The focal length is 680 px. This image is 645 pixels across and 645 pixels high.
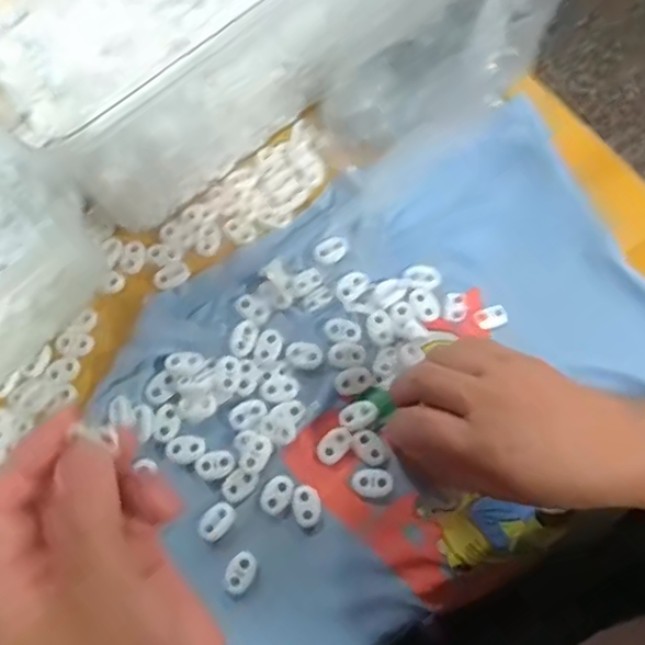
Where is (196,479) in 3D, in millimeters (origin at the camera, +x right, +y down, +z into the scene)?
(-73, 91, 393)

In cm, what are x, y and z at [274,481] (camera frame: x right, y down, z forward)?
(-2.7, 9.0, 38.6)

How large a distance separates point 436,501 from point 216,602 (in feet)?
0.438

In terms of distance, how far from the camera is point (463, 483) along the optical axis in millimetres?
373

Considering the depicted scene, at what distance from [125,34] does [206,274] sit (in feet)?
0.501

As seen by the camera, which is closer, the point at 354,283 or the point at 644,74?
the point at 354,283

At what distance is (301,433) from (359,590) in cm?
9.3

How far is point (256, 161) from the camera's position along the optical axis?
44.8cm

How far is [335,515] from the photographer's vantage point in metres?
0.386

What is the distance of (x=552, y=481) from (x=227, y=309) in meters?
0.212

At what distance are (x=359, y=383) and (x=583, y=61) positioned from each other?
900mm

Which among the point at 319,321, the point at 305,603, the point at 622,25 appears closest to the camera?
the point at 305,603

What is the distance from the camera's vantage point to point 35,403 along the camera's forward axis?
0.399 metres

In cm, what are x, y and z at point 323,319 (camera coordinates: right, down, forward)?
(0.0, -0.2, 41.6)

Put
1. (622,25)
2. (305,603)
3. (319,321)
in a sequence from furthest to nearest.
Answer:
(622,25) > (319,321) > (305,603)

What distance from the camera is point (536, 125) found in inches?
17.20

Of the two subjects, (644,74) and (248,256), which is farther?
(644,74)

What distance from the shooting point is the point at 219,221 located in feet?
1.429

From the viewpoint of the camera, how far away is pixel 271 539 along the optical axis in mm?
384

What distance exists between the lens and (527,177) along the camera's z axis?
43.5 centimetres

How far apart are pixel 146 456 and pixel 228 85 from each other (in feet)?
0.716

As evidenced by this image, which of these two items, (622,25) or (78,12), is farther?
(622,25)

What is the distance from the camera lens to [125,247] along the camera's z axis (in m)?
0.433
